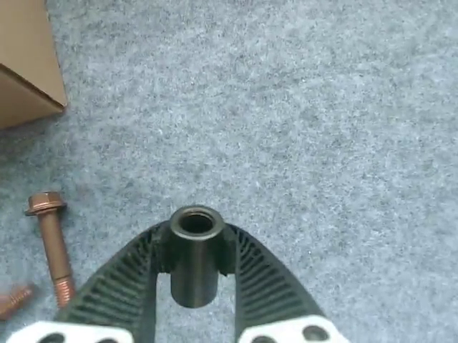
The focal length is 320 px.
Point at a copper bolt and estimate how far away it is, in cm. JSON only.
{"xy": [45, 205], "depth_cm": 16.7}
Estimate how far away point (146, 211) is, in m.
0.177
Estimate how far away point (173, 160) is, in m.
0.180
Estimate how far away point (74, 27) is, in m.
0.199
